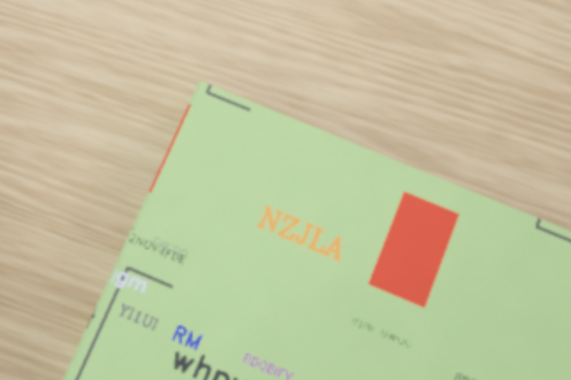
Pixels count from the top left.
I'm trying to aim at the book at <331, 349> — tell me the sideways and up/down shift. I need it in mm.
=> Right 8 mm, down 66 mm.
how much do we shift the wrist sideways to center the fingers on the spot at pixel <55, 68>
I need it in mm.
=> Left 74 mm.
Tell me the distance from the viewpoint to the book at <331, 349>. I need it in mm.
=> Approx. 200 mm.
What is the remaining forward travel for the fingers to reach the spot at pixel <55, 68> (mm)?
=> Approx. 141 mm.
